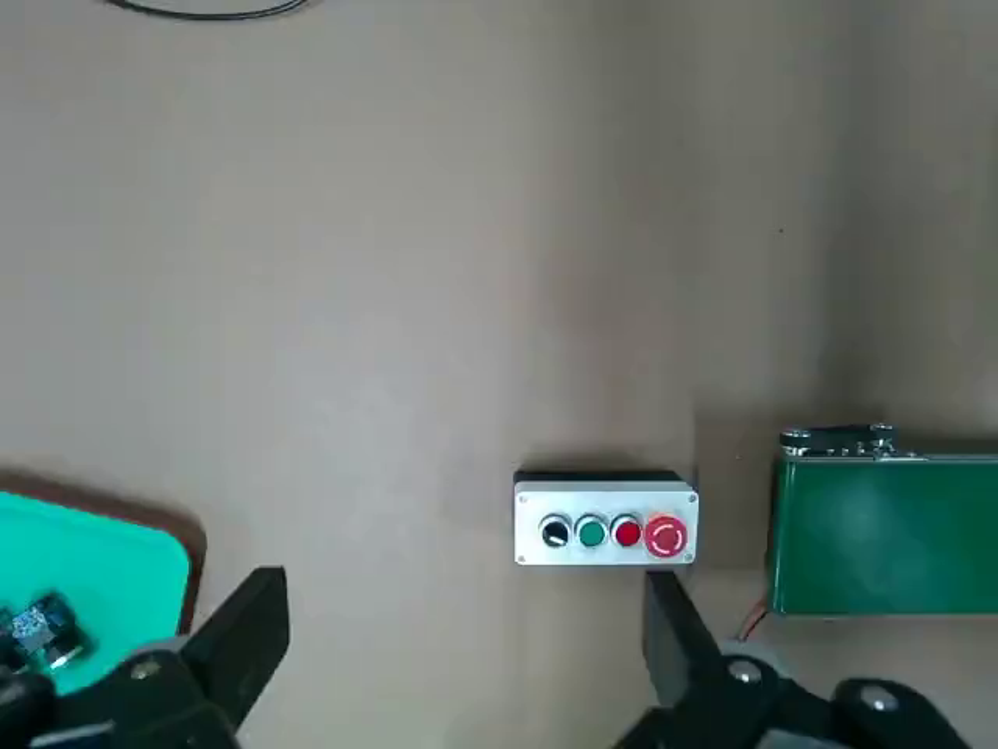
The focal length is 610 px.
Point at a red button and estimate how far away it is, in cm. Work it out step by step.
Pixel: (666, 537)
Endpoints: (666, 515), (666, 557)
Size in pixels = 557 - 515 = 42 px
True size ≈ 3.8 cm
Distance = focal length × true size / size in pixels = 610 × 3.8 / 42 = 55.2 cm
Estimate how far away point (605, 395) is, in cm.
61.1
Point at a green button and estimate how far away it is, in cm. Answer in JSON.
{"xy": [590, 534], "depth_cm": 55.2}
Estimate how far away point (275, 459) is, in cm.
61.7
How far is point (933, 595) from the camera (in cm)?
57.9
